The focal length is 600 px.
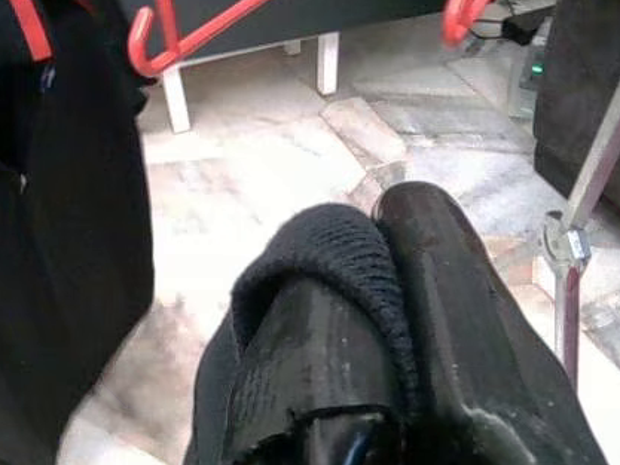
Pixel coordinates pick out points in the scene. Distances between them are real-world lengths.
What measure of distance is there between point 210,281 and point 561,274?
1.980 feet

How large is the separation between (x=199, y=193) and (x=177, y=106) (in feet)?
0.824

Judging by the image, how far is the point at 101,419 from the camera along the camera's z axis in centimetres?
89.1

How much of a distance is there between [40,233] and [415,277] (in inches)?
23.25

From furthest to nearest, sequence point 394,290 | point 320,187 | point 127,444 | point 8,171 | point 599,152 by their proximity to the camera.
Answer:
point 320,187
point 127,444
point 599,152
point 8,171
point 394,290

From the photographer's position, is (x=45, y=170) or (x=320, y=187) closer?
(x=45, y=170)

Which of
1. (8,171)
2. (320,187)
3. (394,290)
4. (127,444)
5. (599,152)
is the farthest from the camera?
(320,187)

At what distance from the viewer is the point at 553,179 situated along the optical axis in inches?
49.94

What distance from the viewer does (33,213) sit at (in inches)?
22.42

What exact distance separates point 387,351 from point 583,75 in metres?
1.178

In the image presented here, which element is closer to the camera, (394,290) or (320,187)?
(394,290)

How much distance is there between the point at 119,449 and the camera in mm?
859

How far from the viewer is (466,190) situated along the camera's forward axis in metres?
1.271

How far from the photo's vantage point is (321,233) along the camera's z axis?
0.230 feet

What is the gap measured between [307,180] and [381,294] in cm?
123.5

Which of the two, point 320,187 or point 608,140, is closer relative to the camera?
point 608,140

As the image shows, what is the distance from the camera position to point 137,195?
74.0 centimetres

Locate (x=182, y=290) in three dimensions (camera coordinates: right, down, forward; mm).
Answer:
(-229, 103, 1073)

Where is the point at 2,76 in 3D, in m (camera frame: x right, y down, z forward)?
(-0.248, -0.126, 0.484)

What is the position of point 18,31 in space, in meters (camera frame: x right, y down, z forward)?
(-0.217, -0.149, 0.447)

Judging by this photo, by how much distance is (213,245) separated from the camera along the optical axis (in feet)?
3.786

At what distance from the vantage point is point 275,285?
0.071 meters

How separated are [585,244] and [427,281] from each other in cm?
69.1
